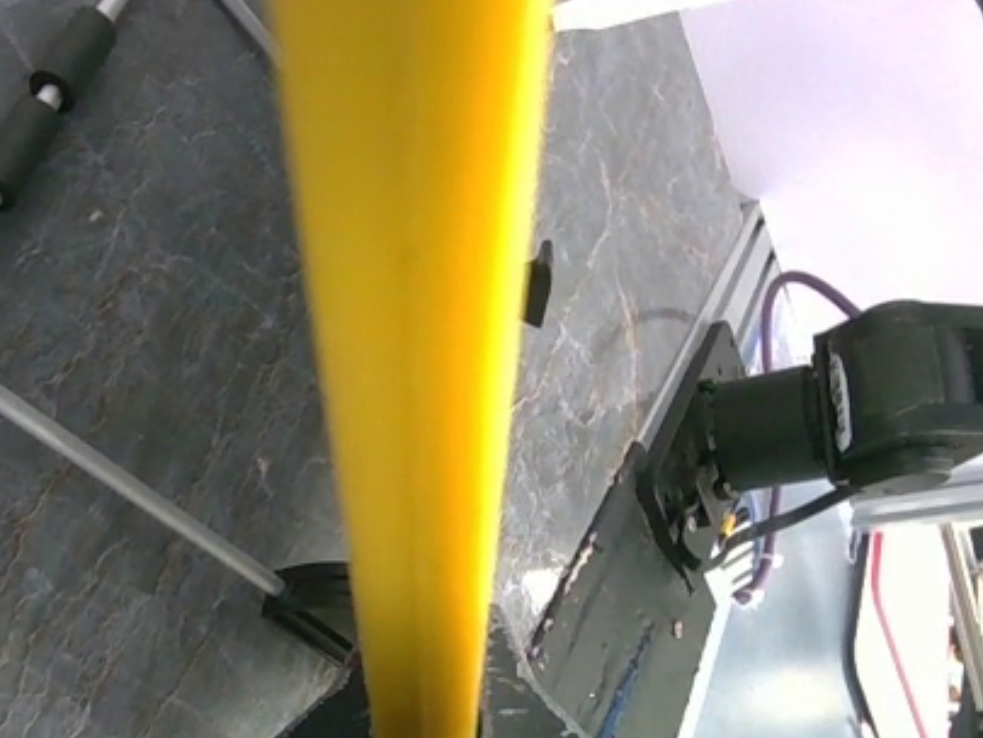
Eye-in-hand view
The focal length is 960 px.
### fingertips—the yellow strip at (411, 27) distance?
12.0 cm.

